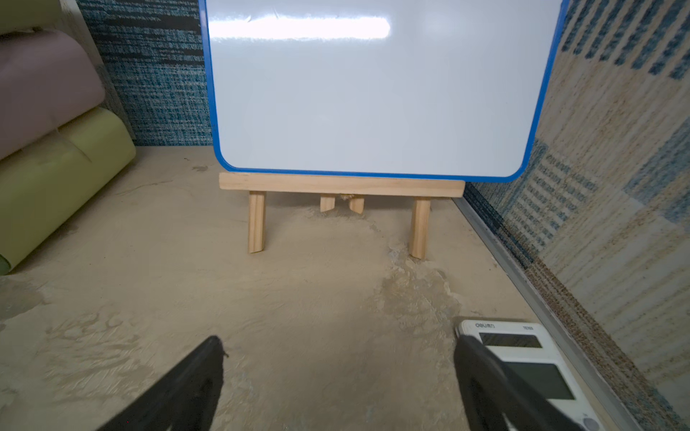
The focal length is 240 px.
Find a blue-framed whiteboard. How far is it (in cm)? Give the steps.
Location: (374, 93)
Endpoints: (207, 90), (546, 90)
Apparent size = 546 − 207 = 339 px
Real size ≈ 30.0 cm
Depth = focal length × real size / apparent size = 240 × 30.0 / 339 = 21.2 cm
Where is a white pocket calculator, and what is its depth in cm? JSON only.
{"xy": [530, 369], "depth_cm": 19.2}
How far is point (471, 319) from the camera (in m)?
0.23
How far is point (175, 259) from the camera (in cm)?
25.3
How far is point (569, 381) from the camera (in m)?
0.19
